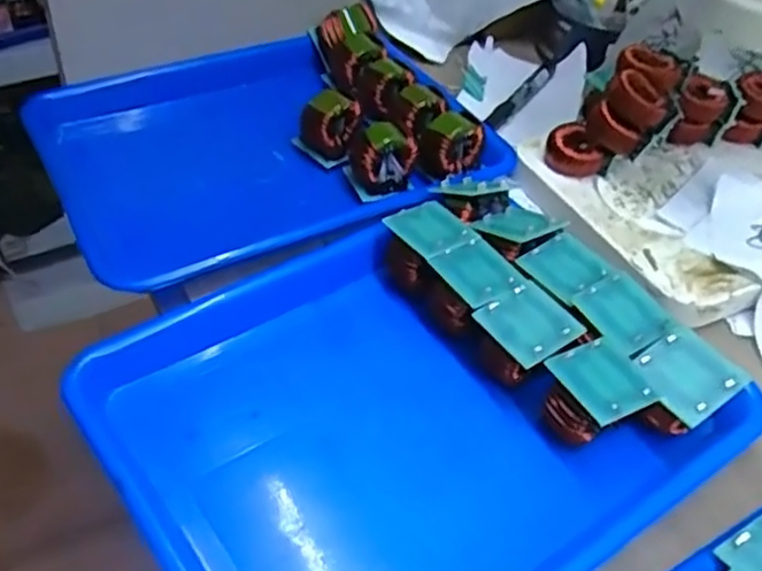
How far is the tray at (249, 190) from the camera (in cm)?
57.7
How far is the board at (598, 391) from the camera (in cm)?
38.8
